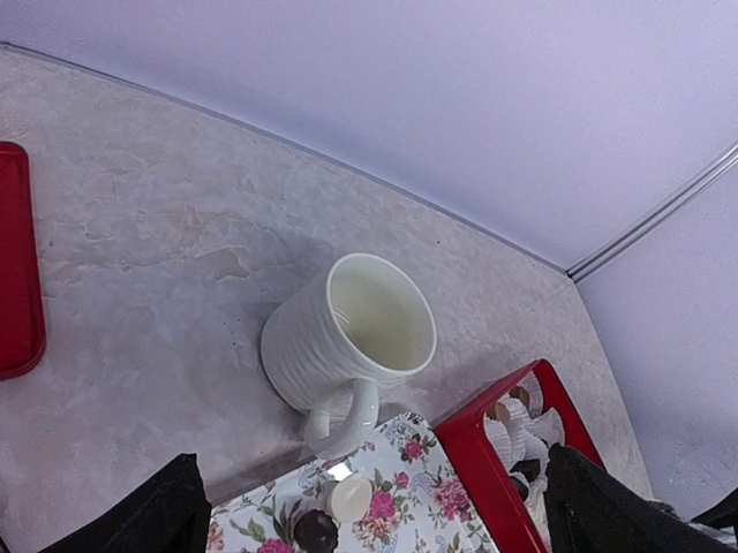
Input: how far away is the floral tray located at (421, 512) from the camera in this shot
Output: 28.1 cm
Input: Work out how much the end effector should move sideways and vertically to point at the floral tray located at (421, 512).
Output: right by 3.9 cm / down by 20.1 cm
Input: Side offset from my fingertips to the red tray located at (21, 308)?
Output: left by 21.0 cm
Input: Give me the range from the camera to the white mug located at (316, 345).
Output: 23.8 cm
Input: depth from camera for the red tray located at (21, 308)
Output: 18.1 cm
Input: For alignment with the white mug, would you move the gripper left or right?
Output: left
